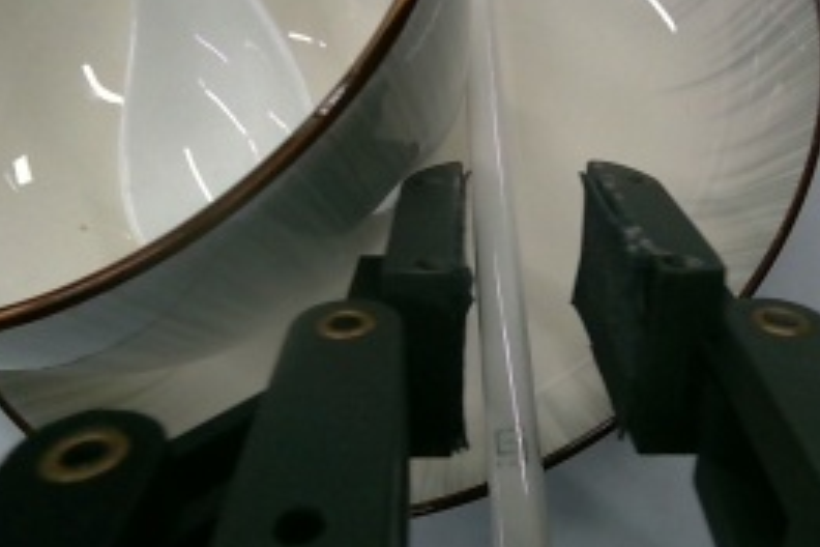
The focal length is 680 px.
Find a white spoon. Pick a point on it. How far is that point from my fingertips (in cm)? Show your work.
Where the fingertips would meet: pixel (539, 284), depth ~ 11.2 cm
White spoon: pixel (187, 73), depth ~ 12.9 cm
Forward = object depth - fingertip depth = 12.9 - 11.2 = 1.7 cm
Right of the fingertips ~ -6.6 cm
Down from the fingertips ~ -4.0 cm
Total distance = sqrt(forward**2 + right**2 + down**2) = sqrt(1.7**2 + (-6.6)**2 + (-4.0)**2) = 7.9 cm
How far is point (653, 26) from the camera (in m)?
0.15
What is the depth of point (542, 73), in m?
0.15
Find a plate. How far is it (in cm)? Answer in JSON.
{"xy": [700, 73], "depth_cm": 13.9}
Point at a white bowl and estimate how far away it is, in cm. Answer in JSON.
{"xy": [13, 184], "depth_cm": 13.0}
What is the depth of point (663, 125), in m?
0.14
